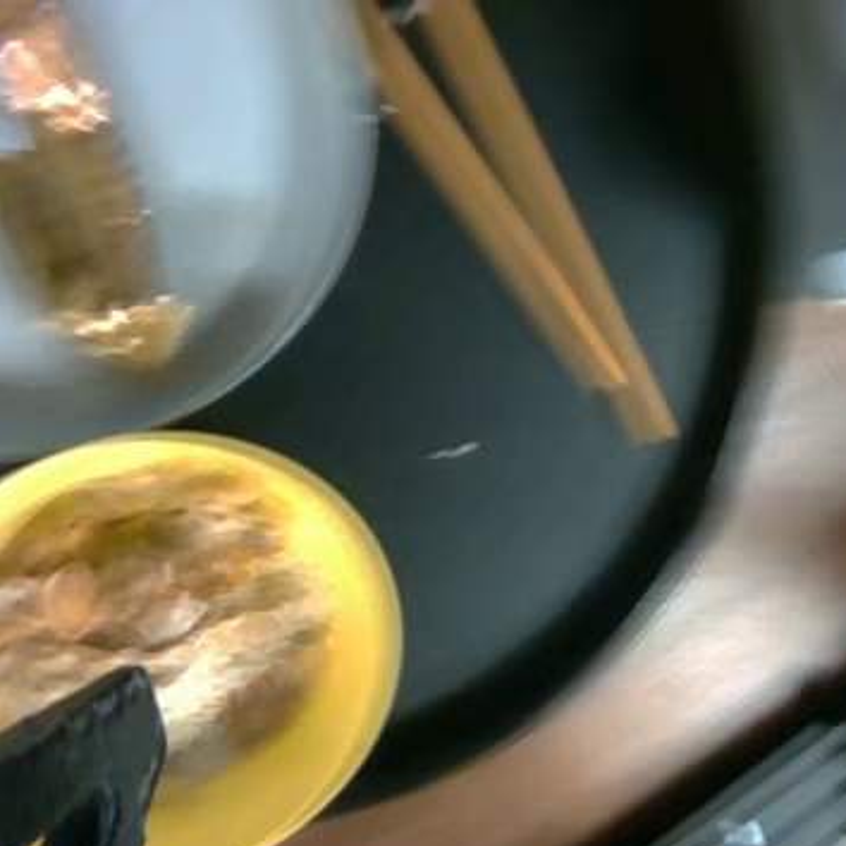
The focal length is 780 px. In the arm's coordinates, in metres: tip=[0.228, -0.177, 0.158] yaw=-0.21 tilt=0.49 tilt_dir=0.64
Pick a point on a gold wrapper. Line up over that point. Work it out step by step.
Gold wrapper: at (63, 192)
Spot straight below the gripper: (358, 483)
Error right in the picture ≈ -0.080 m
Error up in the picture ≈ 0.086 m
Picture right, in the arm's axes = (cos(yaw), sin(yaw)) = (cos(-0.21), sin(-0.21)) = (0.978, -0.208)
Picture up, in the arm's axes = (-sin(yaw), cos(yaw)) = (0.208, 0.978)
Move = error right · picture right + error up · picture up = -0.080 · (0.978, -0.208) + 0.086 · (0.208, 0.978) = (-0.060, 0.101) m
Target = tip + move = (0.228, -0.177) + (-0.060, 0.101) = (0.168, -0.076) m
Length of the move = √((-0.060)² + 0.101²) = 0.117 m
Lined up to begin with (within 0.02 m)? 0.117 ≥ 0.02, so no
